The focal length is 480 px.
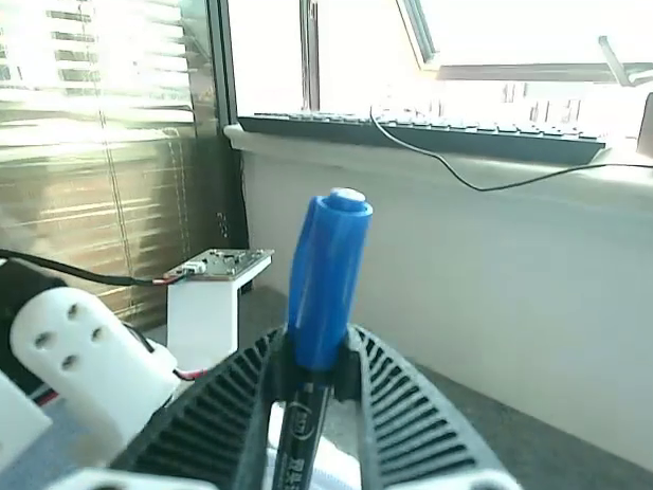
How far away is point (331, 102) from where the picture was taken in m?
0.850

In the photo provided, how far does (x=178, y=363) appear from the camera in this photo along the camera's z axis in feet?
0.691

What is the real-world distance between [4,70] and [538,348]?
67.3 centimetres

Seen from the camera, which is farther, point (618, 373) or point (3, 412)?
point (618, 373)

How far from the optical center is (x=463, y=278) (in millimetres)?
517

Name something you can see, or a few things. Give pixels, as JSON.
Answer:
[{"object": "pen", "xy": [325, 279]}]

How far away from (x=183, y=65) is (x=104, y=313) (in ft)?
2.093

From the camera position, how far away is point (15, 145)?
589 millimetres

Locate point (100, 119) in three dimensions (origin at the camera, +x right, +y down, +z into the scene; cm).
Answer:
(-29.8, -16.6, 64.3)

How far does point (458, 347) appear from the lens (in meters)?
0.551

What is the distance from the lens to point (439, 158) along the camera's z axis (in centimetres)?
44.9

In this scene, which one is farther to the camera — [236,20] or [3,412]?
[236,20]

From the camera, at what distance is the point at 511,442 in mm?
473

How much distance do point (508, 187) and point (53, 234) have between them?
56.0 cm

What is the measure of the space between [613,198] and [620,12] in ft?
1.565

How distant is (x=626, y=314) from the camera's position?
407mm

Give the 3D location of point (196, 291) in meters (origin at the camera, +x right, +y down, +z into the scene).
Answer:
(-0.058, 0.021, 0.215)

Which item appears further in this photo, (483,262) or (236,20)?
(236,20)
